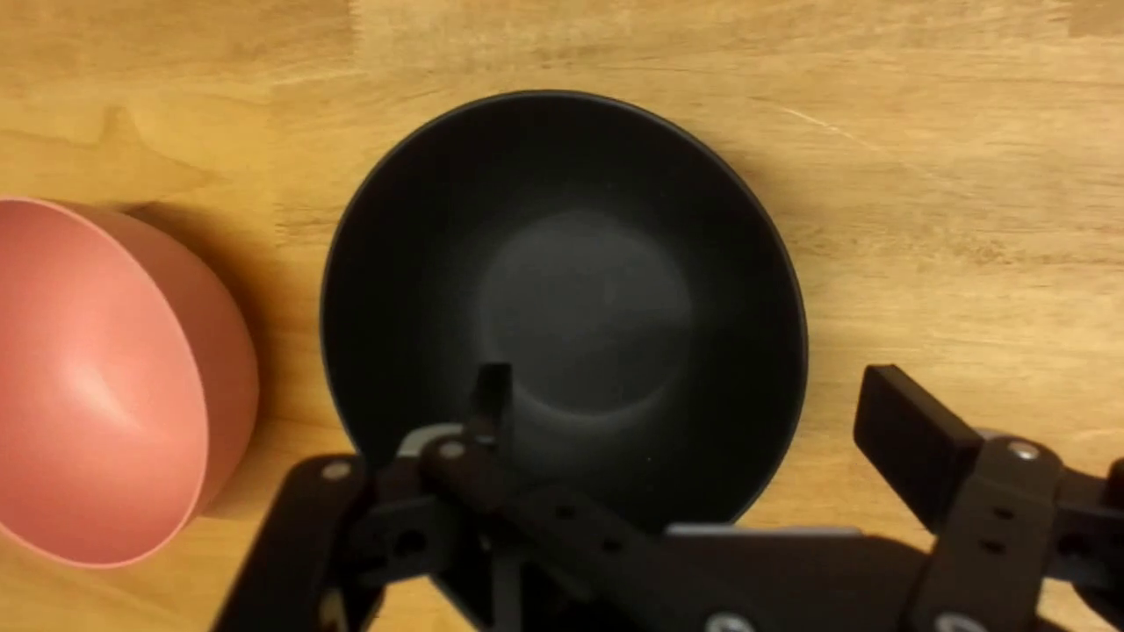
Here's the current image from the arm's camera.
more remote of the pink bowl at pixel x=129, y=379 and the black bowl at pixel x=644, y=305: pink bowl
